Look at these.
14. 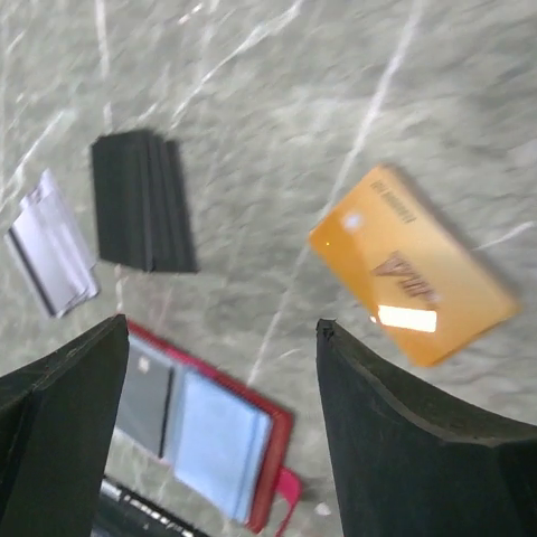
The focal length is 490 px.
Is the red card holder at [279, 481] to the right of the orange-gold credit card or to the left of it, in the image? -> left
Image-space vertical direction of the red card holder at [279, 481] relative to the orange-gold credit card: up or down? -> down
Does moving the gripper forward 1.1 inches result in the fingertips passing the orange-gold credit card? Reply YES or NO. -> NO
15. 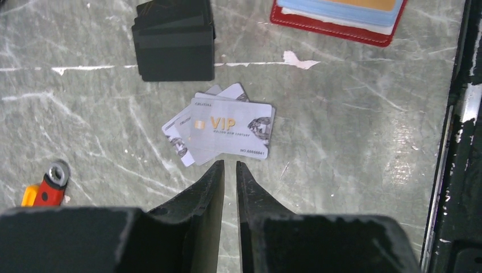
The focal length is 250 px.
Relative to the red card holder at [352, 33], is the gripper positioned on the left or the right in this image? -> left
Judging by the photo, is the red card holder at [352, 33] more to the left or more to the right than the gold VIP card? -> right
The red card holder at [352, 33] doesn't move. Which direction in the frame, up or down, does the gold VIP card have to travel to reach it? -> up
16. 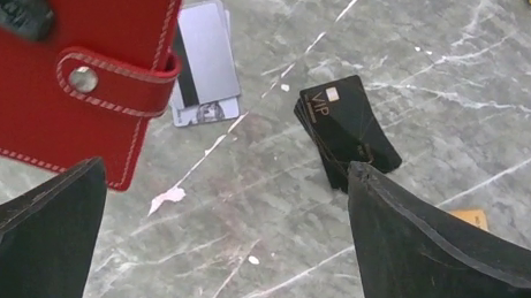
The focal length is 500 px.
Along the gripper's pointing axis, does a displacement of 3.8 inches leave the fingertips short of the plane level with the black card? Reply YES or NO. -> YES
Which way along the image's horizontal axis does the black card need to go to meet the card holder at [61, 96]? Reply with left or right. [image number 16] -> left
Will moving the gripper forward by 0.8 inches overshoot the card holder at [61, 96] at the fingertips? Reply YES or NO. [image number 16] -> NO
